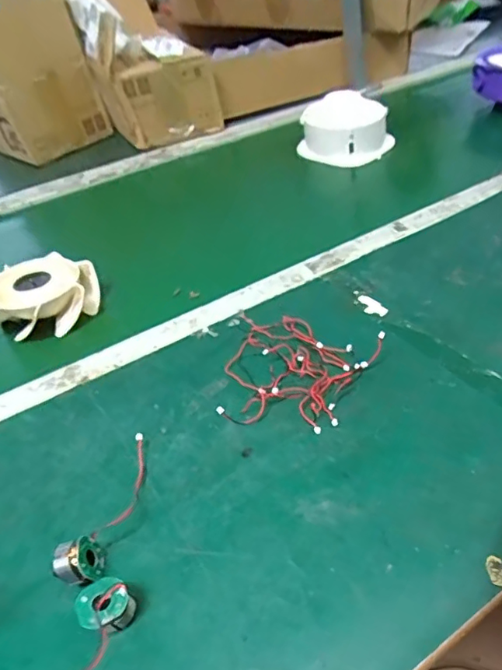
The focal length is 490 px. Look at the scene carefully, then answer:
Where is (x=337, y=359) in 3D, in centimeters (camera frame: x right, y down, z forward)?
(8.8, 3.1, 48.0)

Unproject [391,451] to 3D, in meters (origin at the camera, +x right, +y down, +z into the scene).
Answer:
(0.116, 0.099, 0.380)

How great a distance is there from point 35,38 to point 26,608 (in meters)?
0.849

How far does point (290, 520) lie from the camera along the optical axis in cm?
35.2

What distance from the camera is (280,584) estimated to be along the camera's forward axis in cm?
31.1

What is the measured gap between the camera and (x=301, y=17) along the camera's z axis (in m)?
1.102

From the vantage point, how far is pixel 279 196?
3.208 feet

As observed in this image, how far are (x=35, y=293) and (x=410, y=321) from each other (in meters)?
0.394

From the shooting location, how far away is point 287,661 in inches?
10.56

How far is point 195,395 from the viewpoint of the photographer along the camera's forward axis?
0.486 metres

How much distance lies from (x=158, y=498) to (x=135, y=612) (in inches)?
3.70

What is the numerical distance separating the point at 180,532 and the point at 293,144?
72.9cm

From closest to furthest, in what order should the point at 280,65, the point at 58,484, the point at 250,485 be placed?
the point at 250,485 < the point at 58,484 < the point at 280,65

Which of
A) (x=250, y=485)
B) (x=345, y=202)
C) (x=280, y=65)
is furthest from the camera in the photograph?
(x=280, y=65)

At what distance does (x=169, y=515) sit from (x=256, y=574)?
9.1 cm

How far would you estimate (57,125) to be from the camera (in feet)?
3.291

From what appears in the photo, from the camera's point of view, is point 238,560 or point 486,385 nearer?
point 238,560

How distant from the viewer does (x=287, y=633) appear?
11.13 inches

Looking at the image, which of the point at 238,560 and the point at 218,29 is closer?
the point at 238,560

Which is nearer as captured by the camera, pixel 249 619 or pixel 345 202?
pixel 249 619

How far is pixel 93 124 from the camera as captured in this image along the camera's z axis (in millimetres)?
1033

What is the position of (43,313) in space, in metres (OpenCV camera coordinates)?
(-0.202, -0.002, 0.610)

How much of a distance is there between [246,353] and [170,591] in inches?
9.81
